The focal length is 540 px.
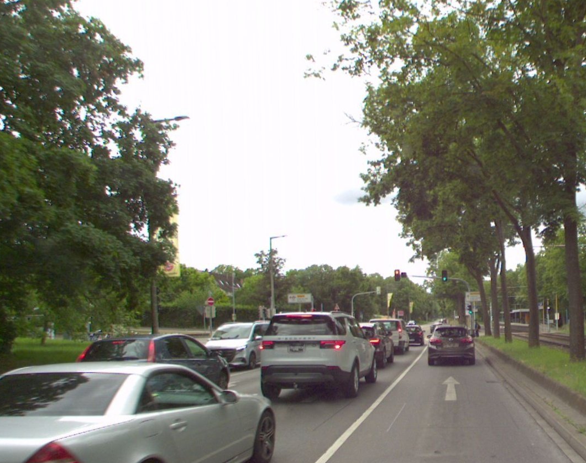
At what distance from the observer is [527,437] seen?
6177 millimetres

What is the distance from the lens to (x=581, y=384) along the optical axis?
7.63 meters

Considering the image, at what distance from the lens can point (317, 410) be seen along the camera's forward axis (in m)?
9.74

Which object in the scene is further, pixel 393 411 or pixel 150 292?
pixel 150 292

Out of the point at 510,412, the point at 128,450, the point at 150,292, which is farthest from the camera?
the point at 150,292

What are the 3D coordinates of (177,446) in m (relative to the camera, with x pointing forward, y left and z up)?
(4.30, 0.85, -1.62)

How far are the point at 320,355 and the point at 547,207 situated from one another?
6.38 meters

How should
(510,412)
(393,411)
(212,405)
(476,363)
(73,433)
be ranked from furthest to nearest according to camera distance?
(476,363), (393,411), (510,412), (212,405), (73,433)

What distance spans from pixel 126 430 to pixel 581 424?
5147mm

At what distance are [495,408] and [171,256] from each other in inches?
646

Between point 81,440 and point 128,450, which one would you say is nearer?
point 81,440

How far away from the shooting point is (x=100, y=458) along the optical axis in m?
3.40

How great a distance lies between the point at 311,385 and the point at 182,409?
24.0ft

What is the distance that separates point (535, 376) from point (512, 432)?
5123 mm

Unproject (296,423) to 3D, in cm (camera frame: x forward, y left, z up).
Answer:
(843, -5, -296)

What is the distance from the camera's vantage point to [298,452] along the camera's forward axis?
21.0ft

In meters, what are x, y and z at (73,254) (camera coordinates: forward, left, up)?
(18.23, 6.05, -0.81)

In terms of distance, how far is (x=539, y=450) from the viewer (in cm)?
544

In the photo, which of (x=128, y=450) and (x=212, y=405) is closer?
(x=128, y=450)

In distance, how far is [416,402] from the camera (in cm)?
965

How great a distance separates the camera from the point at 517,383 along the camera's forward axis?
11.0m

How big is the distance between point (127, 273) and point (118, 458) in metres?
20.1

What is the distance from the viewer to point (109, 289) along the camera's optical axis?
2397cm
